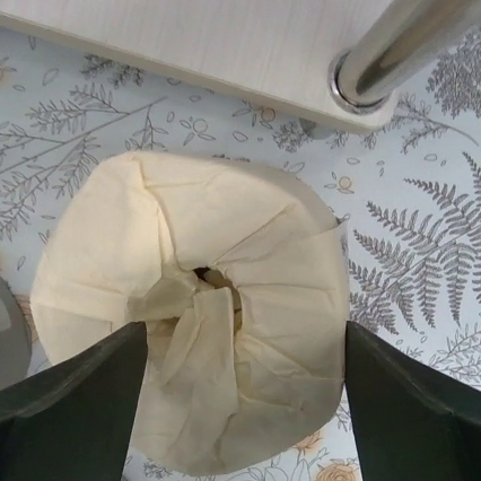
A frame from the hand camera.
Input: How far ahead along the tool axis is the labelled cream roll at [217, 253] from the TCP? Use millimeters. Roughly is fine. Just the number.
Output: 16
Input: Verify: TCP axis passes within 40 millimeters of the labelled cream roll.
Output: Yes
